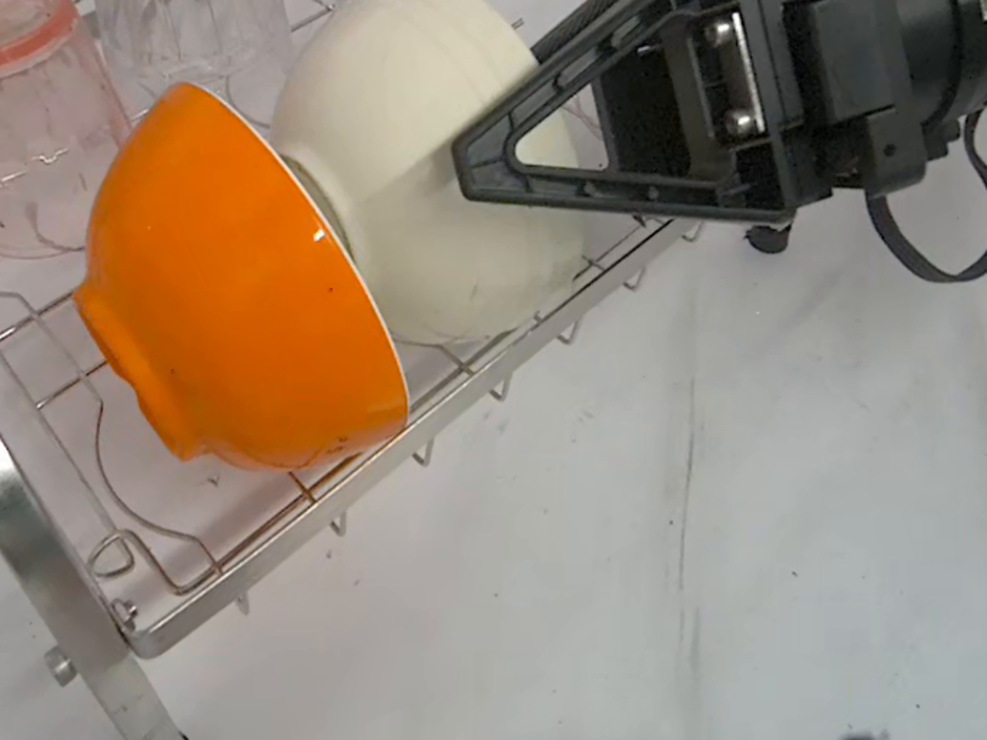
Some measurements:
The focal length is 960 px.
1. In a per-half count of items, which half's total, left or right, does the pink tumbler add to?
left
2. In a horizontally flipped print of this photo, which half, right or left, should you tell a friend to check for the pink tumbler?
right
